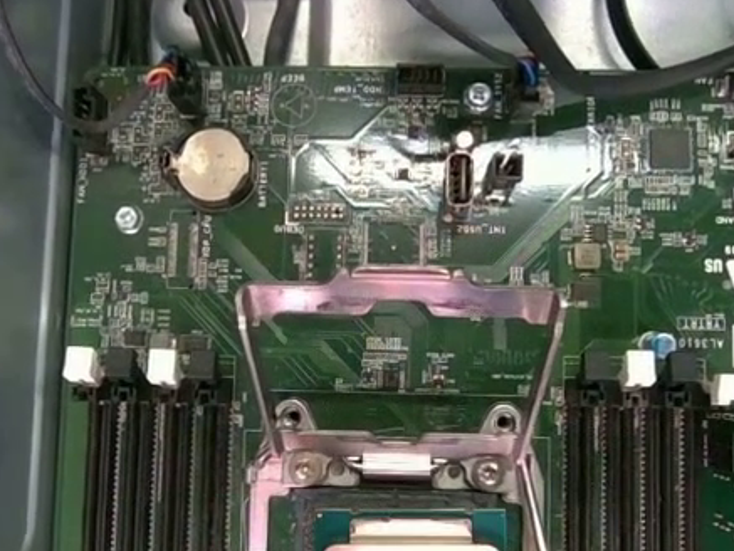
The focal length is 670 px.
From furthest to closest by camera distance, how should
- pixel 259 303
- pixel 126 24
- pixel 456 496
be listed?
1. pixel 126 24
2. pixel 456 496
3. pixel 259 303

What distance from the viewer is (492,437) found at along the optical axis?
0.168 metres

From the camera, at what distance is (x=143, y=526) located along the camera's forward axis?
0.551 feet

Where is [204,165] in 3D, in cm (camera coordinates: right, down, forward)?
(-4.3, -2.9, 17.9)

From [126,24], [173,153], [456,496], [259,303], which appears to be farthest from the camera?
[126,24]

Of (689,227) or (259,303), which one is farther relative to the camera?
(689,227)

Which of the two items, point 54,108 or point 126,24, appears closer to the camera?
point 54,108

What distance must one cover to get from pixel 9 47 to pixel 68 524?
117 mm

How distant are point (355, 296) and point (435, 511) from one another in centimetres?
6.5

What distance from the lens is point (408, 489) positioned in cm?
16.0

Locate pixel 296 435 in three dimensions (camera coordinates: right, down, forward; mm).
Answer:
(-18, 41, 170)

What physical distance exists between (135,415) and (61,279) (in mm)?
42

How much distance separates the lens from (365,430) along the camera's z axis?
0.172 metres

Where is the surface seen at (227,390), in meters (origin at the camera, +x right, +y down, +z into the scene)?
(-0.036, 0.030, 0.173)

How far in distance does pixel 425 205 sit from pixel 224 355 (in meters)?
0.067

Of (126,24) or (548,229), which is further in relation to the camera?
(126,24)

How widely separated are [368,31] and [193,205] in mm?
75

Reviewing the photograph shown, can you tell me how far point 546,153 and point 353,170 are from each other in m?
0.052

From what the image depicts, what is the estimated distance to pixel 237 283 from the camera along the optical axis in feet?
0.591

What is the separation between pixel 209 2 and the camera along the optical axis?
205 mm

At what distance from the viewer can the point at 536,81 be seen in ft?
0.555

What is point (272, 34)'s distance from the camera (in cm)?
20.5

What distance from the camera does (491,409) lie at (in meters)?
0.172
